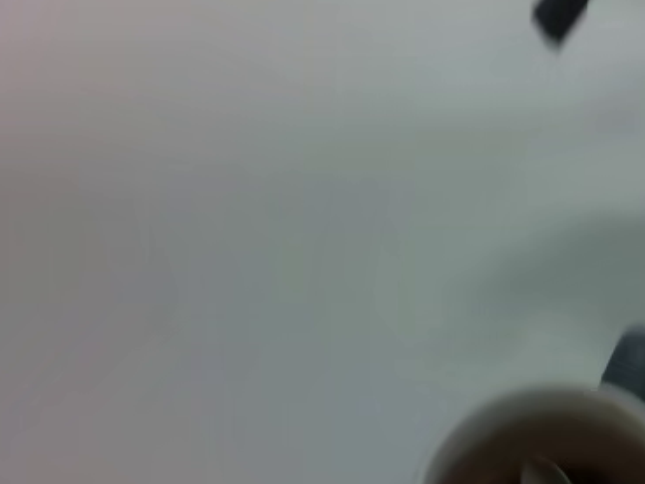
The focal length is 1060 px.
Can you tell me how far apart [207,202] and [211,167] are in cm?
1.9

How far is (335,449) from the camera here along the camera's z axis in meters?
0.40

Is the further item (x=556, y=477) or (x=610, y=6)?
(x=610, y=6)

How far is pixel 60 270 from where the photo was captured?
0.48 metres

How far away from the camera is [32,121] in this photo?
529 mm

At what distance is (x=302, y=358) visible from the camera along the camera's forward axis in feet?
1.39

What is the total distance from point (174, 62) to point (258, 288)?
141 mm

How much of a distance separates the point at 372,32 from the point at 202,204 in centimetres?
11.7

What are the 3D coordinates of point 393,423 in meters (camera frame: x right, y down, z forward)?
(0.027, 0.069, 0.400)

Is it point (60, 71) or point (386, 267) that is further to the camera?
point (60, 71)

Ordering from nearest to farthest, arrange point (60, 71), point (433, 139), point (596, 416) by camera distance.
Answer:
point (596, 416)
point (433, 139)
point (60, 71)

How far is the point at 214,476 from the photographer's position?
40.7cm

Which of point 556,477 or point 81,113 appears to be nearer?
point 556,477

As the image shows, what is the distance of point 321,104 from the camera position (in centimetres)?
49.3

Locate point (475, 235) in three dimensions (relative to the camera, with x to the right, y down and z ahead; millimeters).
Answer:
(63, -3, 435)

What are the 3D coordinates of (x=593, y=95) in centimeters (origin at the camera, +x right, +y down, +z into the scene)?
(11.7, -6.4, 45.9)

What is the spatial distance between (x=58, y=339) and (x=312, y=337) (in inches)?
4.33

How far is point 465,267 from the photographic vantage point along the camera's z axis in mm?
428

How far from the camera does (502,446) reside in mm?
319

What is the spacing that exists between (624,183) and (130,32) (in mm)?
260

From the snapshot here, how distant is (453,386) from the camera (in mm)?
402

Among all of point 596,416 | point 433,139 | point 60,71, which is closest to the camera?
point 596,416
